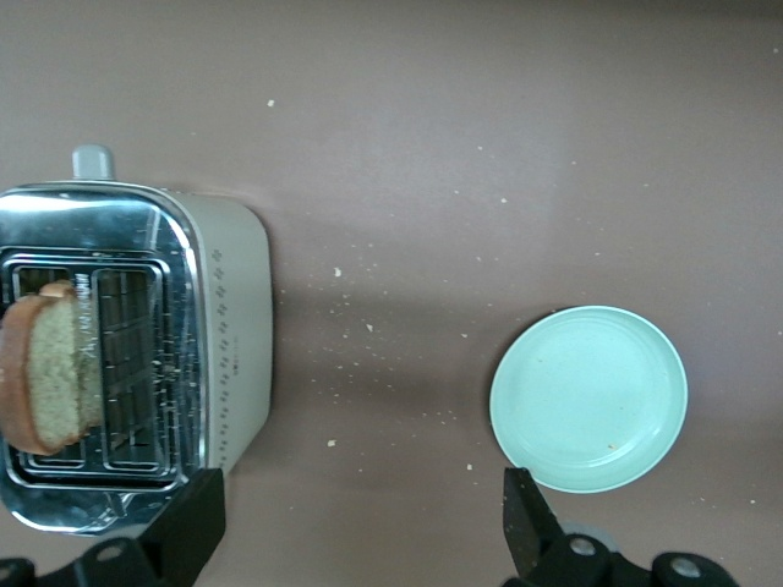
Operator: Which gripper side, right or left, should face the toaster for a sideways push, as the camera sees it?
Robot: left
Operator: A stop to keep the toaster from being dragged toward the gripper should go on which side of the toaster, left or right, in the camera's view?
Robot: right
